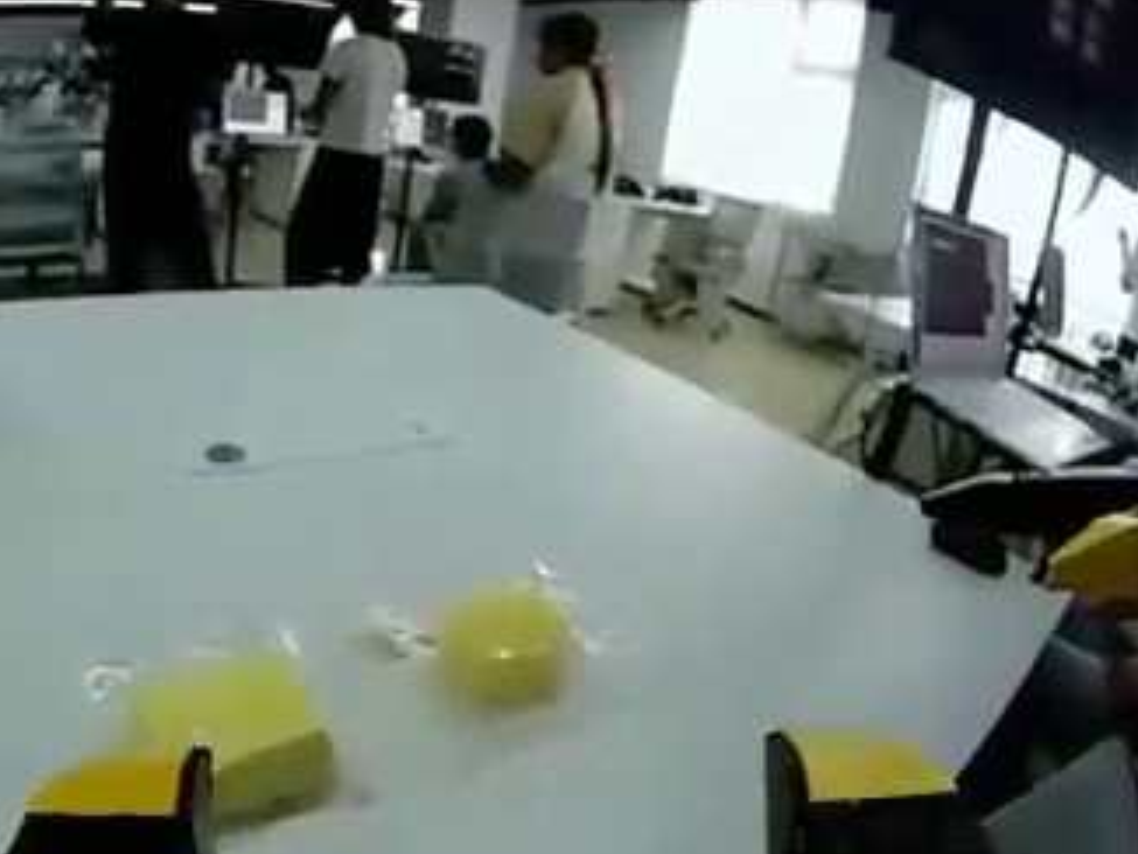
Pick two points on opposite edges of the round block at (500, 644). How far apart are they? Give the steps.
Physical span ≈ 9.1 cm
Opposite edges: (432, 644), (576, 644)
Span in pixels = 576 − 432 = 144 px
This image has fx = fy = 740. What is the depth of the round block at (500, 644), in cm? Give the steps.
Depth = focal length × physical span ÷ span in pixels = 740 × 9.1 ÷ 144 = 46.8 cm
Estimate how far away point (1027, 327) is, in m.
1.617
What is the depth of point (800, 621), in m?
0.553
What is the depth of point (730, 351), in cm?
451.2
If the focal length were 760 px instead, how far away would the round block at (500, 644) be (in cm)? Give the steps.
Depth = focal length × physical span ÷ span in pixels = 760 × 9.1 ÷ 144 = 48.0 cm
